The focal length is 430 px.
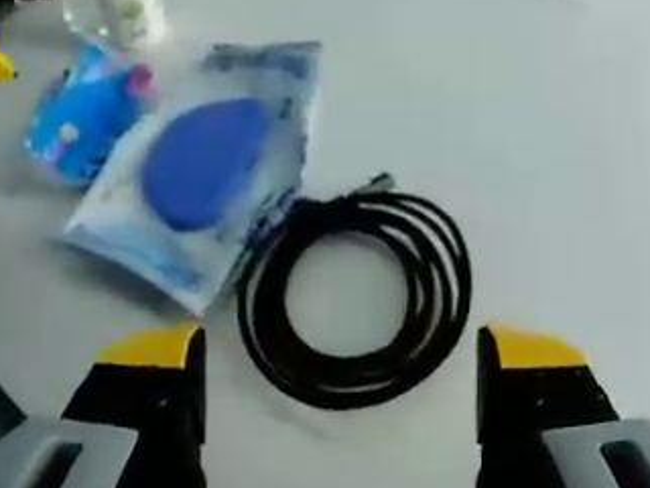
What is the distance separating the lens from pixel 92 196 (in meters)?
0.24

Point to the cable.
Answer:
[358,293]

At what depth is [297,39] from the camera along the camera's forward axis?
1.140 feet

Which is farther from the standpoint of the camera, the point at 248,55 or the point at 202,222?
the point at 248,55

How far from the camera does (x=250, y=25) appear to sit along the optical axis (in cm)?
36.6

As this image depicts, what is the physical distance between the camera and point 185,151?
0.27 m

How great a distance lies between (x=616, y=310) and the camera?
0.20 meters

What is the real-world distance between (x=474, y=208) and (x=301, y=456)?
0.17m

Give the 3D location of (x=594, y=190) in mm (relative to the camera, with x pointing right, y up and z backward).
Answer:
(178, 26, -245)

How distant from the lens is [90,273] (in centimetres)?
22.9

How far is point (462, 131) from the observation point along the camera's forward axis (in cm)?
28.0

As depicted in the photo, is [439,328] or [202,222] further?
[202,222]

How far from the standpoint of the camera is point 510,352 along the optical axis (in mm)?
90

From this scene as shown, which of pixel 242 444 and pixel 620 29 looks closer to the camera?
pixel 242 444

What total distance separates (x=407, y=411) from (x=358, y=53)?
278 millimetres

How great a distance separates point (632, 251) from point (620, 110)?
14.2 cm

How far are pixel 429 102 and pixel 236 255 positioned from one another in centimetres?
17.9

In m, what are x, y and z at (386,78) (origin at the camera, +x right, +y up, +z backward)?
(0.049, 0.127, -0.314)
